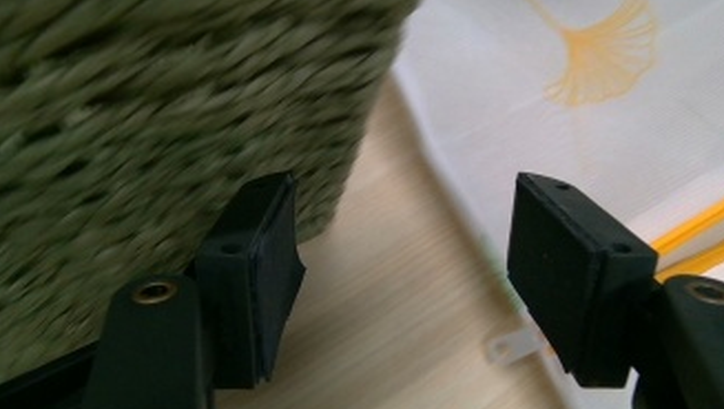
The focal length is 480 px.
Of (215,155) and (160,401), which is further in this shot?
(215,155)

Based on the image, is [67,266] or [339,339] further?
[339,339]

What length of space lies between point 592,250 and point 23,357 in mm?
136

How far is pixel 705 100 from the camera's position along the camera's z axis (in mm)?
211

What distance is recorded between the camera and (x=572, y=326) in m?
0.080

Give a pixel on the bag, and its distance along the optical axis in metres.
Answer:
[614, 54], 0.213 metres

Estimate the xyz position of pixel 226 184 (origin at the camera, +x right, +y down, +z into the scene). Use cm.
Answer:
(-2.6, -0.4, 9.2)

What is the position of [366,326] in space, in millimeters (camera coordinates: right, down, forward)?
(2, 38, 151)

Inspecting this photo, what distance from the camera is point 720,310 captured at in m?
0.065

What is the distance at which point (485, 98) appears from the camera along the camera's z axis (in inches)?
7.61

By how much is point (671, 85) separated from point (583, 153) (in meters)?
0.066

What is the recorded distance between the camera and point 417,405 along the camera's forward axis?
0.469ft

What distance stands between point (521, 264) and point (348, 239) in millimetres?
73

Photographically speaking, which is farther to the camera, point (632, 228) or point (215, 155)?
point (632, 228)

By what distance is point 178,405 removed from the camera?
0.172ft

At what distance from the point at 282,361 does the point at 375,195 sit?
0.063 m

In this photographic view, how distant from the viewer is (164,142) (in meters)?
0.083

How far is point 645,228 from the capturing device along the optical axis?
0.180 m
